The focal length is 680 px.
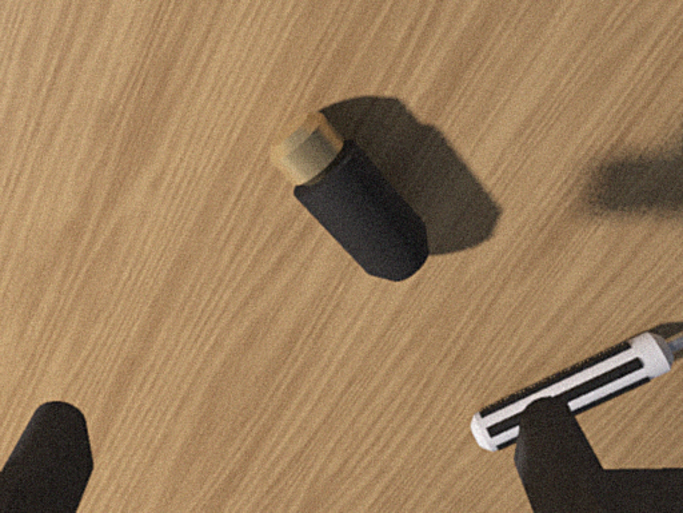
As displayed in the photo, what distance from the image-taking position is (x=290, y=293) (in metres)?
0.210

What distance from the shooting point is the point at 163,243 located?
20.0cm

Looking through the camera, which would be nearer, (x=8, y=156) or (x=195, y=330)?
(x=8, y=156)

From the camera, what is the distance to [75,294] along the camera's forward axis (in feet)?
0.676

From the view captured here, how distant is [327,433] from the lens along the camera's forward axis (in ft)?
0.782

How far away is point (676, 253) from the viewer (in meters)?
0.211

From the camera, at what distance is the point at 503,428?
22.3 cm

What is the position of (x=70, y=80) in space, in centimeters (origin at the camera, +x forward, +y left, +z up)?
(17.6, 7.1, 4.6)

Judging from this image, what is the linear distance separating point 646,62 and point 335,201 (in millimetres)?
92

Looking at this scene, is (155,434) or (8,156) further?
(155,434)

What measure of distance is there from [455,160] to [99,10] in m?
0.102

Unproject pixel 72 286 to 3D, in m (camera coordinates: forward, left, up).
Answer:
(0.205, 0.081, -0.009)

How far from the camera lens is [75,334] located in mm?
213

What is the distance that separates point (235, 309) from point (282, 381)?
3.2cm

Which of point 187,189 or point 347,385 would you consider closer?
point 187,189

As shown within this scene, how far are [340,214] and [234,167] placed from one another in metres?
0.036

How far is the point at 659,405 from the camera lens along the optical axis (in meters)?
0.241

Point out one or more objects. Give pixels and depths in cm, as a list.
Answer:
- plug [351, 198]: 17.3 cm
- screwdriver [580, 385]: 21.8 cm
